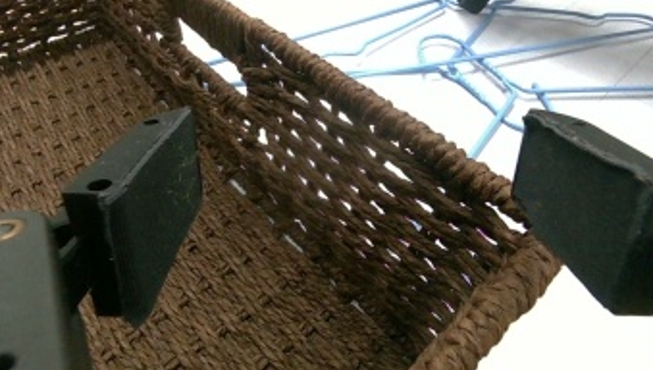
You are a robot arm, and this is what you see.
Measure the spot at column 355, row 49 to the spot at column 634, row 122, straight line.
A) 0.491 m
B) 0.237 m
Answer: B
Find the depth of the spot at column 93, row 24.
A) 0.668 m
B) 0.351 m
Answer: B
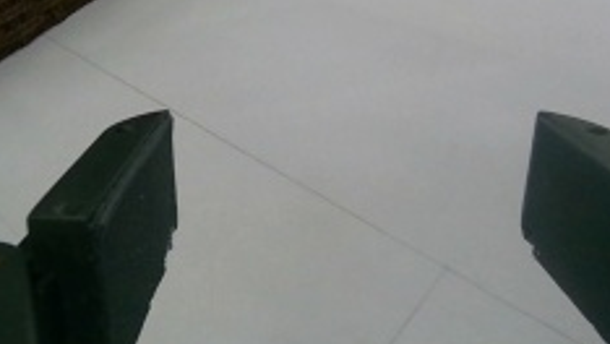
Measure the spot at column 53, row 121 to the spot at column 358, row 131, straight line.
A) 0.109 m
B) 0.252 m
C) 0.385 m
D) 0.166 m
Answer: D
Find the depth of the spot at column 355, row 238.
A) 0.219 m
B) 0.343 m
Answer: A
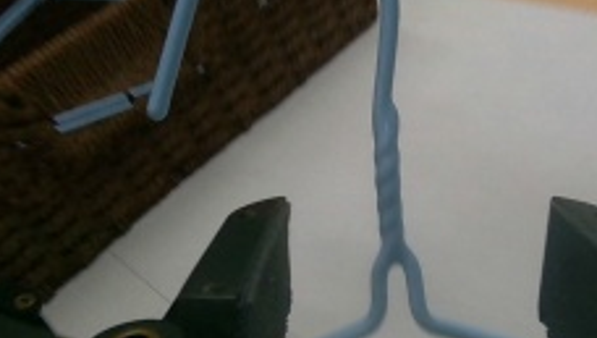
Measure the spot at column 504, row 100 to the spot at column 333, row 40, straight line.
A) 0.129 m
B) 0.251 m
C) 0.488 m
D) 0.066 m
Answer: A
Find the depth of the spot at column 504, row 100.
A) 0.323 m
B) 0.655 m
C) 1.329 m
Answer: A
